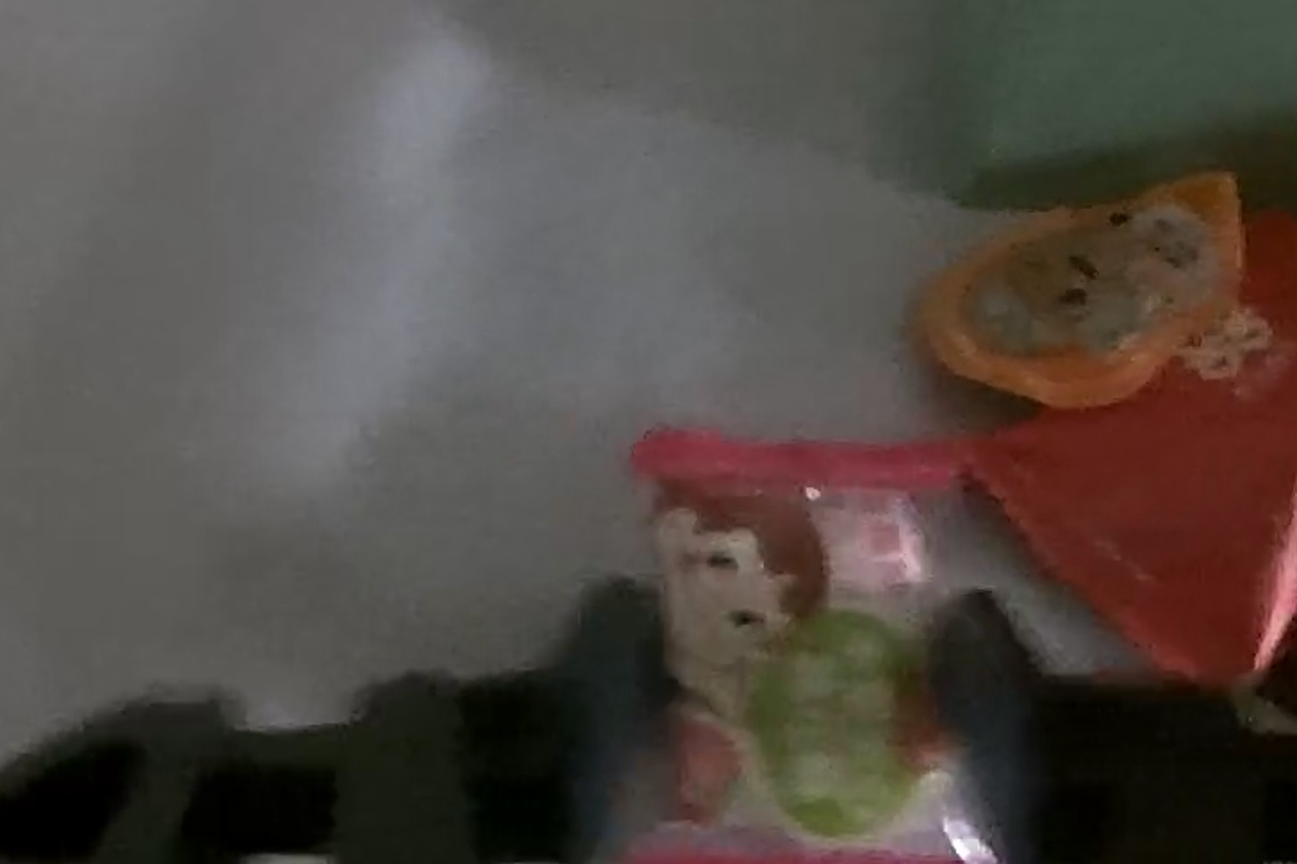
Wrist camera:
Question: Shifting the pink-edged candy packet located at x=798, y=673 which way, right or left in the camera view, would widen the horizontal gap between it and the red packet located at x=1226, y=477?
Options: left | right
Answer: left

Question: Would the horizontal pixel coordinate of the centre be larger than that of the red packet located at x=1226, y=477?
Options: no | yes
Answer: no

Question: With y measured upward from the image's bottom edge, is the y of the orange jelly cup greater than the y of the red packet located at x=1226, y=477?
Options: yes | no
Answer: yes

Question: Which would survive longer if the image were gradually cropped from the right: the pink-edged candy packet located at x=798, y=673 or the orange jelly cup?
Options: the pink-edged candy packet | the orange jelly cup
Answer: the pink-edged candy packet

